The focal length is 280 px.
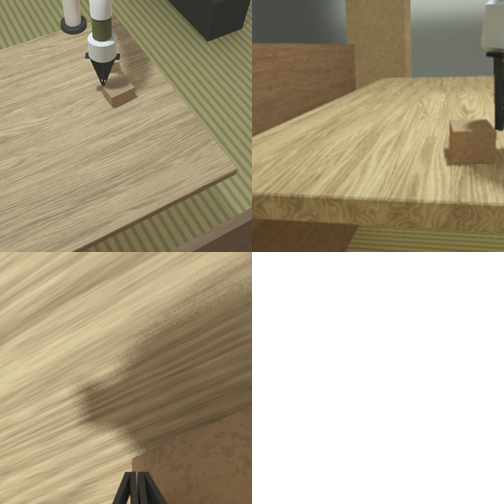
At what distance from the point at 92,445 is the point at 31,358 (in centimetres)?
4.9

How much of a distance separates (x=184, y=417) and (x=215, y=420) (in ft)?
0.04

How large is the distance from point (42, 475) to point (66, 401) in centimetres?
4.8

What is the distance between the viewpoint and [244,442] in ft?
0.35

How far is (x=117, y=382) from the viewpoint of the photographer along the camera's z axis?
113mm

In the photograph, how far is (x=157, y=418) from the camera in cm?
12.2

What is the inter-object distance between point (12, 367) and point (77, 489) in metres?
0.07

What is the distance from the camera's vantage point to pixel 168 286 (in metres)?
0.09

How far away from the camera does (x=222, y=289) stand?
0.09 m

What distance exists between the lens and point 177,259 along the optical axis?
0.09 metres

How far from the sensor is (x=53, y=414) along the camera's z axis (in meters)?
0.12

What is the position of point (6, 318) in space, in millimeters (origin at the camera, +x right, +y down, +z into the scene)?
(-42, -21, 98)

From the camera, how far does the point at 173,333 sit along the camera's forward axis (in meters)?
0.10

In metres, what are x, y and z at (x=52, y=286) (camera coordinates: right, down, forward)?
(-0.024, -0.030, 0.093)

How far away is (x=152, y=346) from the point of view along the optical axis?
0.344ft

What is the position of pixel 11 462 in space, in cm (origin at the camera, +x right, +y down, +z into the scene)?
(-5.6, 4.1, 13.6)

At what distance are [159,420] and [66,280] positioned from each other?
68mm
